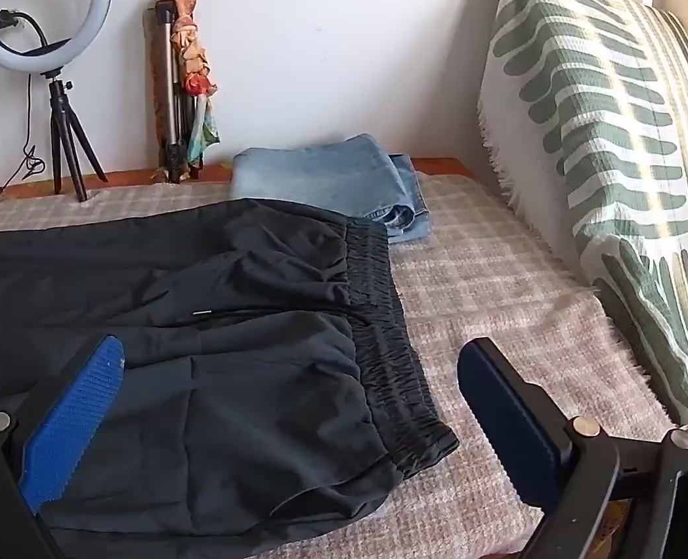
Query: Which one's further back, the surface at x=581, y=221 or the surface at x=345, y=524?
Result: The surface at x=581, y=221.
Query: Between the surface at x=177, y=149 and the surface at x=568, y=216, which is at greater depth?
Result: The surface at x=177, y=149.
Query: What's the distance from my viewpoint to the surface at x=583, y=343?
Result: 38.3 centimetres.
